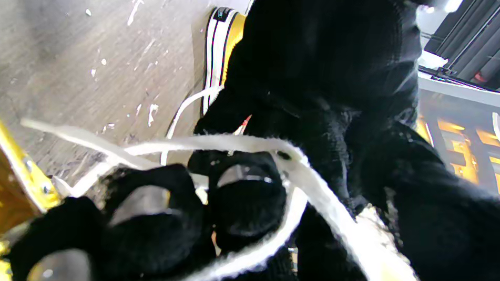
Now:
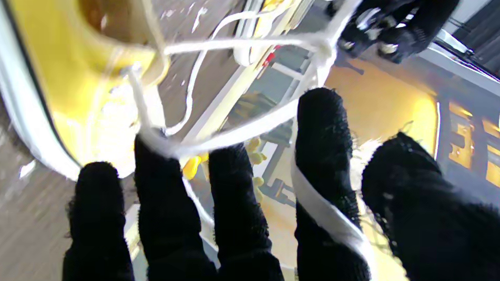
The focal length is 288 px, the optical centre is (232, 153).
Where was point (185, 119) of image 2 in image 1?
hidden
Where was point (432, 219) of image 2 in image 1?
on the gripper
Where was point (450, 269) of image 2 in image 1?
on the gripper
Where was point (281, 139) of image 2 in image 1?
hidden
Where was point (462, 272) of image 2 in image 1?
on the gripper
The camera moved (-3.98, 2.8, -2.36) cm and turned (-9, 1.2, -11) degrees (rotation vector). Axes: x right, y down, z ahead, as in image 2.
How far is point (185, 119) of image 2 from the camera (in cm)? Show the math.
Match in image 1: hidden, so can't triangulate
Depth ≈ 52.8 cm
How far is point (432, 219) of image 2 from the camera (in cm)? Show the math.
Match in image 1: it moves with the camera, so can't triangulate
Depth ≈ 6.2 cm
